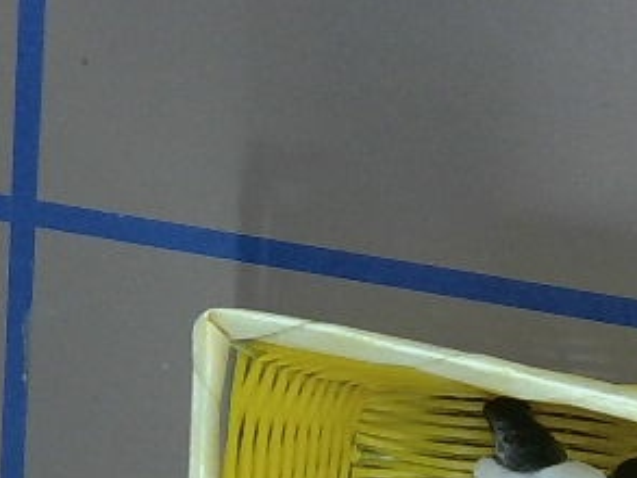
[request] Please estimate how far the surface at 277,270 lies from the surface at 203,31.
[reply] Straight line: 8.6 cm.
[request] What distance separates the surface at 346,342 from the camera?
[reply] 29.1 cm, roughly.
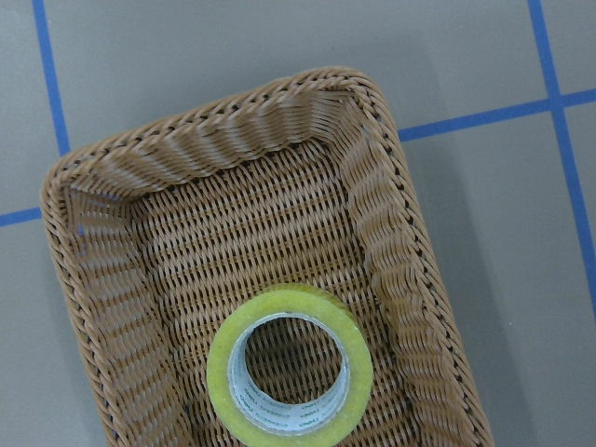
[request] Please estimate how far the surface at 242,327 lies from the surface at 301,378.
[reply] Straight line: 8.2 cm.
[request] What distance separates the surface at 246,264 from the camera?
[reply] 34.2 cm, roughly.
